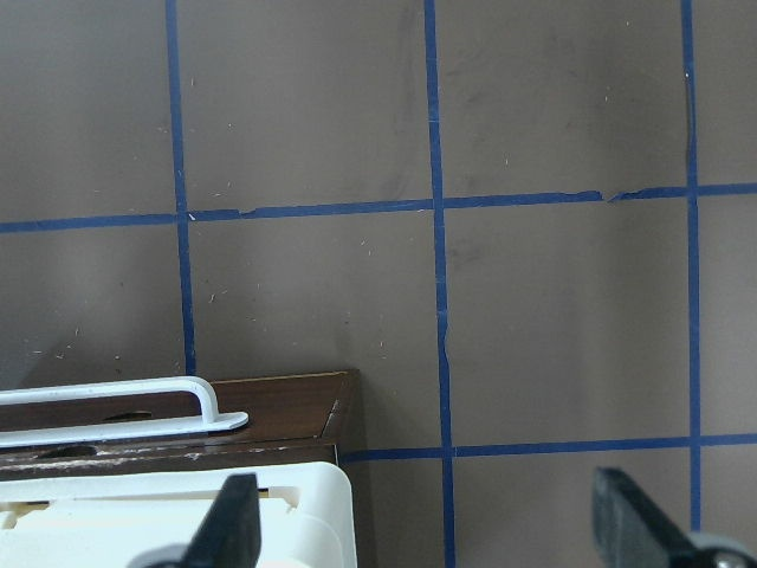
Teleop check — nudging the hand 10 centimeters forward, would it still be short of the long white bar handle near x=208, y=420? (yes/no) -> yes
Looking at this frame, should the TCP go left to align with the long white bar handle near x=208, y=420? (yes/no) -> yes
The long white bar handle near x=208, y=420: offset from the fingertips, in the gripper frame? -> left: 12.7 centimeters, down: 5.2 centimeters and forward: 19.5 centimeters
